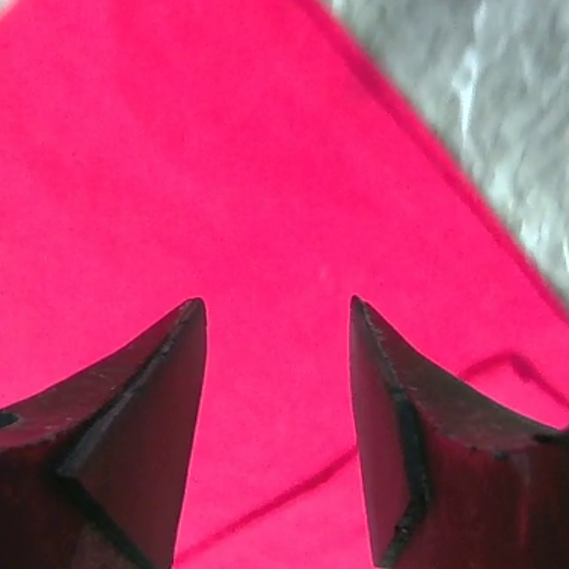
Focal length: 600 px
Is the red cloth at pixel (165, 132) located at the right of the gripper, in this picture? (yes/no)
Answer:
No
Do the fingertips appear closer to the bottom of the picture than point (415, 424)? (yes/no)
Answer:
No.
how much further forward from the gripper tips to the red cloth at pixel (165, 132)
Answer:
It's 0.079 metres.
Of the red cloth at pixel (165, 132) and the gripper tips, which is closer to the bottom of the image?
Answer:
The gripper tips are closer to the bottom edge than the red cloth at pixel (165, 132).
